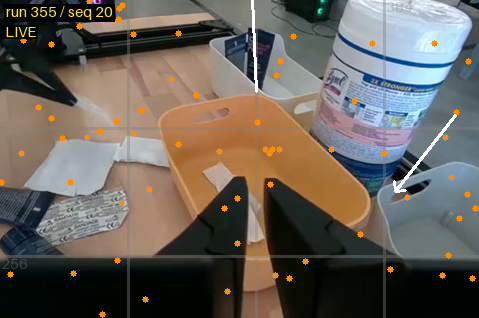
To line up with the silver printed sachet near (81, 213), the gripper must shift left.
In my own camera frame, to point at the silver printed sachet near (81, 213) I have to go down.
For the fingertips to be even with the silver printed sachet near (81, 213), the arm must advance 18.8 cm.
